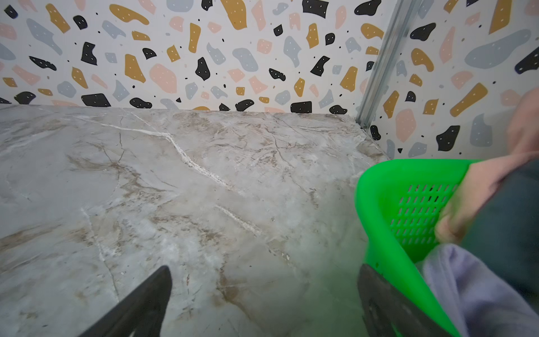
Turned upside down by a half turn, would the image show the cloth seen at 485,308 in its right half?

no

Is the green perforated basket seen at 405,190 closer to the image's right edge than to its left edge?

yes

